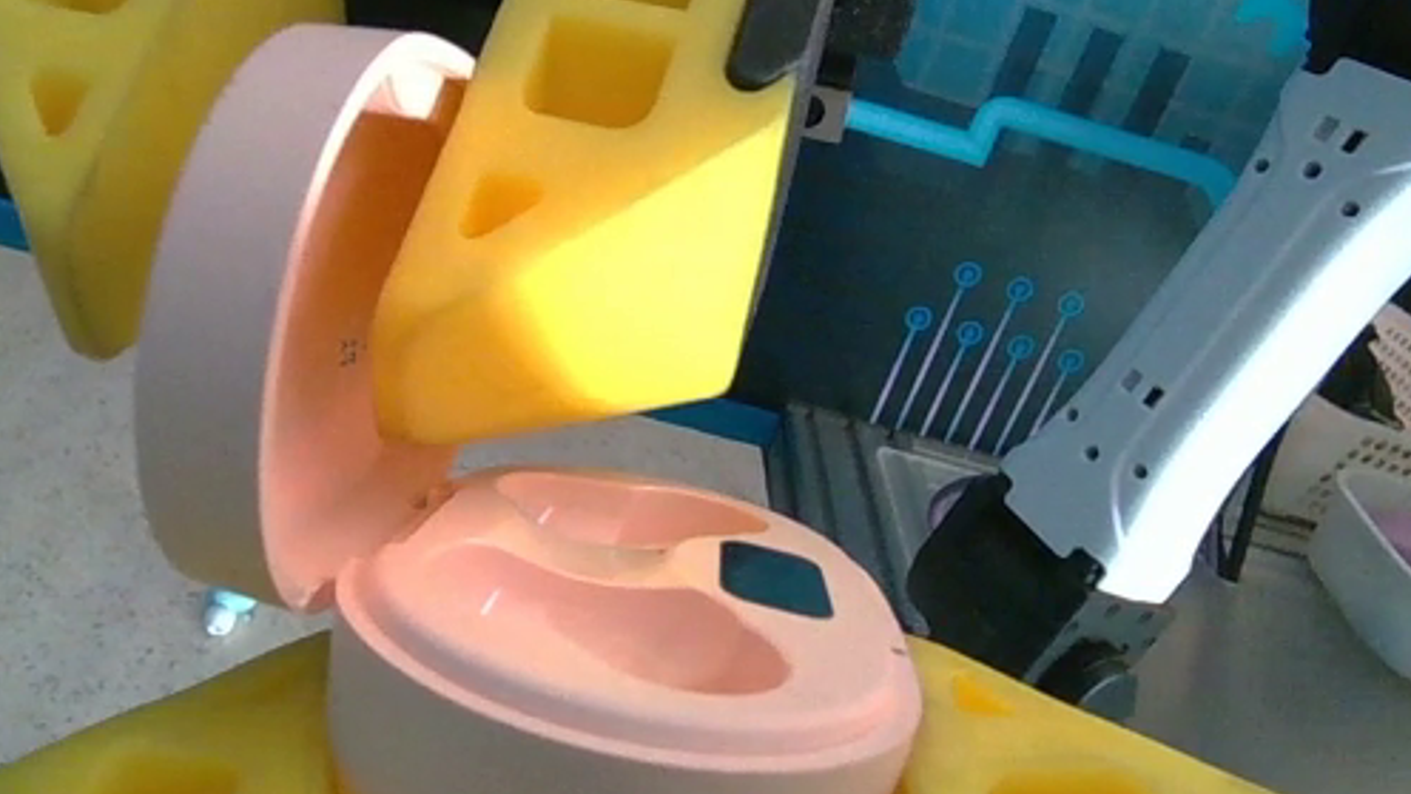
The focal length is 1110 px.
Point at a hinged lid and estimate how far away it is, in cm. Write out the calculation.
Position in the image: (274, 479)
Edge pixels: (284, 600), (313, 26)
Size in the image = sqrt((313 - 284)^2 + (600 - 26)^2) = 575 px
Physical size ≈ 4.0 cm
Depth = focal length * physical size / size in the image = 1110 * 4.0 / 575 = 7.7 cm
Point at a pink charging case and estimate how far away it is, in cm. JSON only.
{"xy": [627, 704], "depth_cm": 5.8}
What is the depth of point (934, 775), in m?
0.07
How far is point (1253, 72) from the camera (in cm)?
65.9
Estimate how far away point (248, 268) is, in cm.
7.0
